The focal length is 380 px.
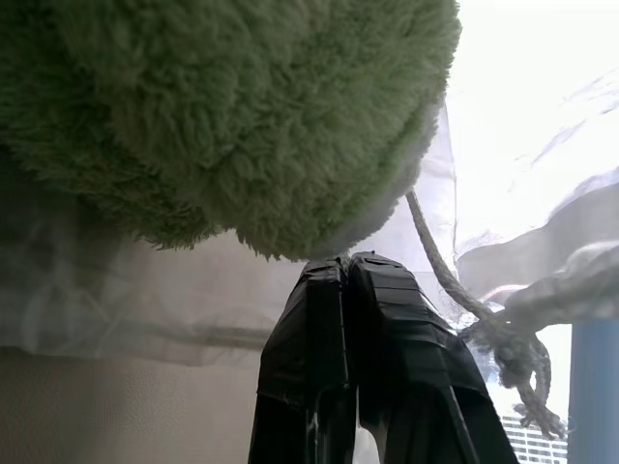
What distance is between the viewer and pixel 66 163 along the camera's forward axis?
0.07 metres

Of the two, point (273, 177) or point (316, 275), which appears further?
point (316, 275)

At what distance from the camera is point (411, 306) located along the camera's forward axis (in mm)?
69

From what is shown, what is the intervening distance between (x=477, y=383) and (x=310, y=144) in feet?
0.15

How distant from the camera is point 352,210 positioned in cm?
6.2

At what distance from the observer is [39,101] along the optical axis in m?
0.06

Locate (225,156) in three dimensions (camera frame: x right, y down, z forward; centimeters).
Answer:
(-1.1, -1.2, 5.6)

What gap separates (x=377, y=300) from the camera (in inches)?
2.71

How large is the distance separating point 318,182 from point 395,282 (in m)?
0.03

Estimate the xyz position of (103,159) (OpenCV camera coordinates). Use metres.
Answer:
(-0.034, -0.013, 0.063)

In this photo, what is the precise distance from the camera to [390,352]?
0.06 m

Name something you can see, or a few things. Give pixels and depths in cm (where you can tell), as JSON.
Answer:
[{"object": "white cord", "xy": [435, 253]}, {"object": "towel", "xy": [242, 115], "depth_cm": 5.5}]

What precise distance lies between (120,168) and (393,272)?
0.184 ft

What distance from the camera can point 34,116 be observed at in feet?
0.19

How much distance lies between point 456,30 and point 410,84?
0.061 feet

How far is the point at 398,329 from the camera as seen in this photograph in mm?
63
